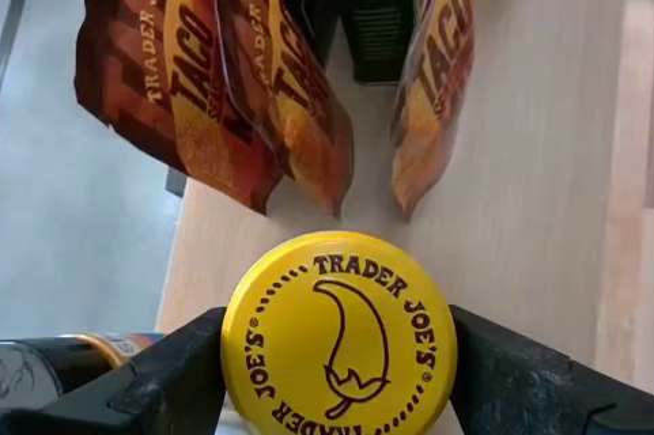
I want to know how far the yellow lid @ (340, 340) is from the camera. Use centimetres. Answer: 8.4 cm
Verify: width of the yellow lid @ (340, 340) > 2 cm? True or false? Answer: True
